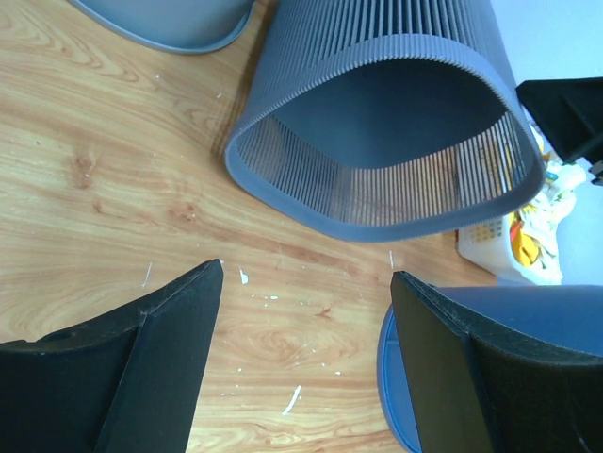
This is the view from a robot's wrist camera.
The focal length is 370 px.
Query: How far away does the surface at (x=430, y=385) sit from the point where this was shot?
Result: About 10.0 cm from the camera.
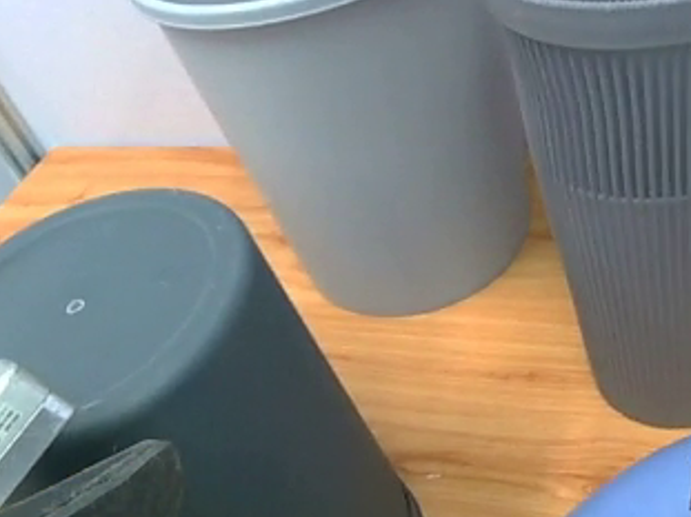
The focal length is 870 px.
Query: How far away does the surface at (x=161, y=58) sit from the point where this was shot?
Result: About 89.1 cm from the camera.
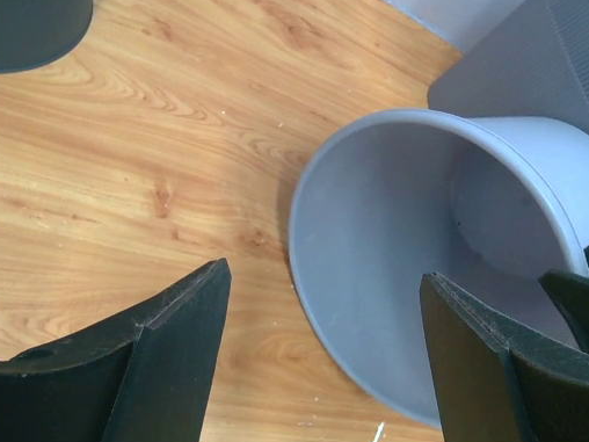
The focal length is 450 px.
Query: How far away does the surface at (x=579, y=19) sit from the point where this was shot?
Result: About 43.0 cm from the camera.
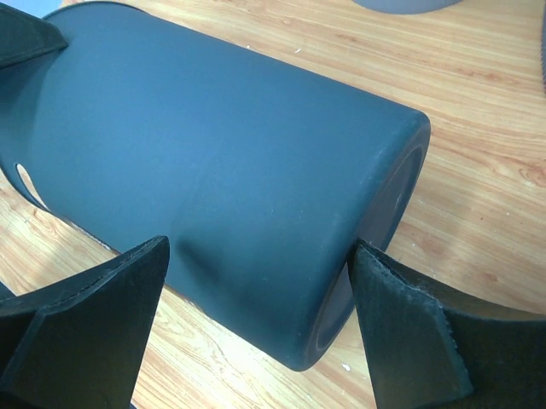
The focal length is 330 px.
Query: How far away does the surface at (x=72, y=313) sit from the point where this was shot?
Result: About 7.8 cm from the camera.
